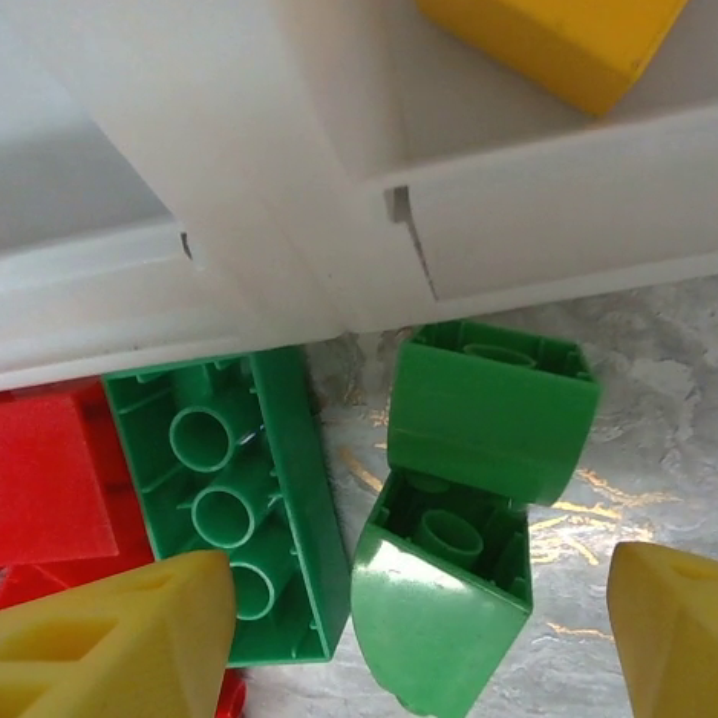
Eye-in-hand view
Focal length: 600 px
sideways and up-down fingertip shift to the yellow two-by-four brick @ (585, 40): 21 millimetres to the right, 75 millimetres up
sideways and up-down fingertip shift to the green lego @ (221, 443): 39 millimetres to the left, 6 millimetres up
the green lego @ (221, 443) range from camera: 116 millimetres
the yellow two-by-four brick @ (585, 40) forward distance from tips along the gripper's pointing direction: 17 millimetres
